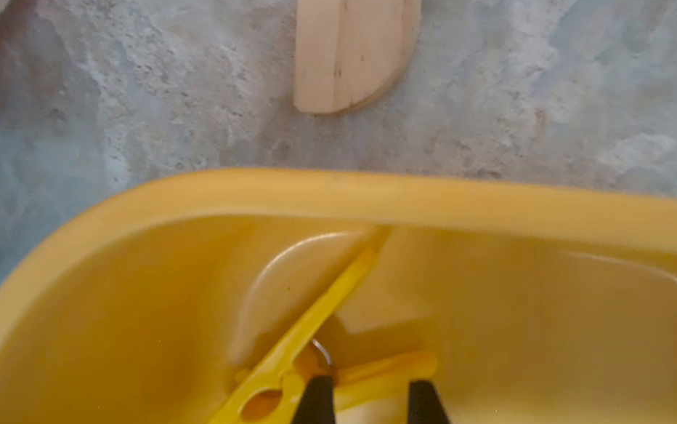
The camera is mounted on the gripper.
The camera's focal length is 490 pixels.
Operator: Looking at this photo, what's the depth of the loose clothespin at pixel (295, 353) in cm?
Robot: 12.5 cm
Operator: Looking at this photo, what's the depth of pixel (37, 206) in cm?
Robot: 15.9 cm
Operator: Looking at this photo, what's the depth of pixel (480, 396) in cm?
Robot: 12.6 cm
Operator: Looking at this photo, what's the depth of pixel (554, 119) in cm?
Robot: 11.5 cm
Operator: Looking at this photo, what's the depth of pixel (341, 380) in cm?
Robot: 12.9 cm
